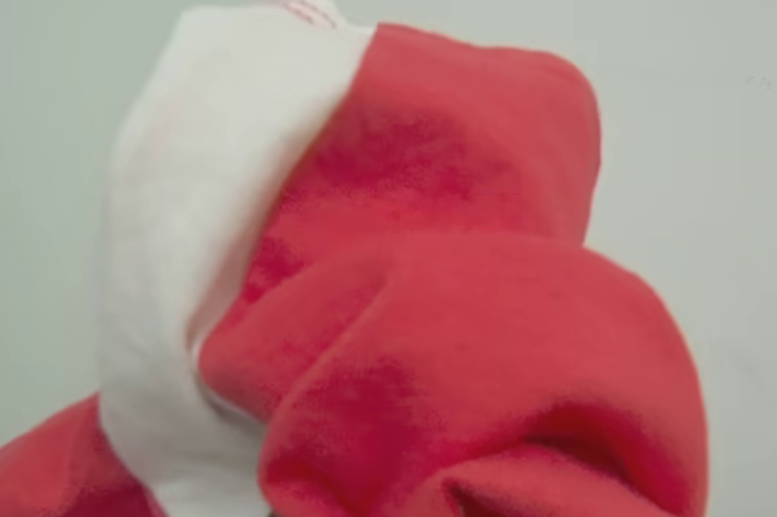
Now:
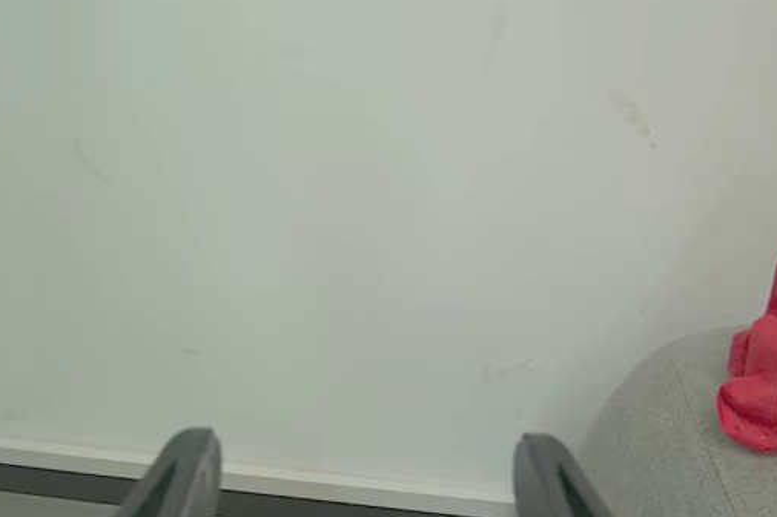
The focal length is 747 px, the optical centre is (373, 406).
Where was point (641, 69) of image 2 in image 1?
[762, 334]
